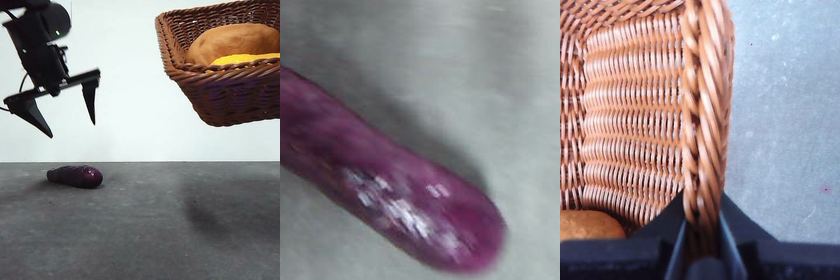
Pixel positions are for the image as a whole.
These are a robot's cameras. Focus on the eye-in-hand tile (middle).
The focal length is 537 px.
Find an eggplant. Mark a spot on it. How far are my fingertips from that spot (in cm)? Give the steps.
Where the fingertips would meet: pixel (442, 234), depth: about 13.3 cm
Eggplant: pixel (339, 150), depth: about 20.6 cm
Forward = object depth - fingertip depth = 20.6 - 13.3 = 7.3 cm
Right of the fingertips: about -3.9 cm
Down from the fingertips: about -1.7 cm
Distance = sqrt(forward^2 + right^2 + down^2) = sqrt(7.3^2 + (-3.9)^2 + (-1.7)^2) = 8.4 cm
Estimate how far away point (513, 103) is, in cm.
26.9
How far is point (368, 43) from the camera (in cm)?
25.1
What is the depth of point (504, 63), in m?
0.270
